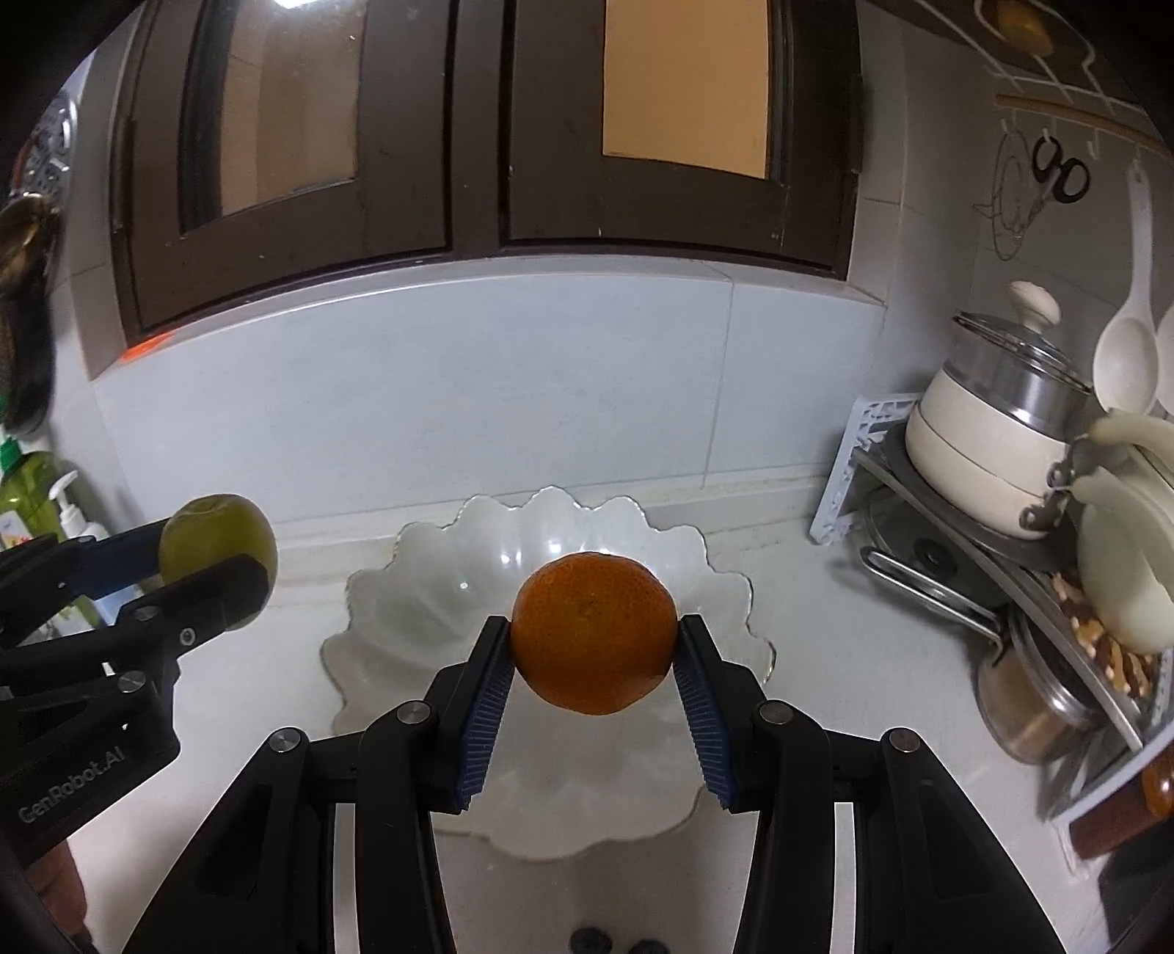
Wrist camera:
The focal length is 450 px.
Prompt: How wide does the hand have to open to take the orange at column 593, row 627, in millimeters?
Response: 42 millimeters

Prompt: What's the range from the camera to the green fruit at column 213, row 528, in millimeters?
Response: 105 millimeters

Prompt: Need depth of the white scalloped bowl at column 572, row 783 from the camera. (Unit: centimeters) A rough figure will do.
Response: 24 centimeters

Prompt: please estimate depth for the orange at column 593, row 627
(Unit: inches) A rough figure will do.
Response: 4 inches

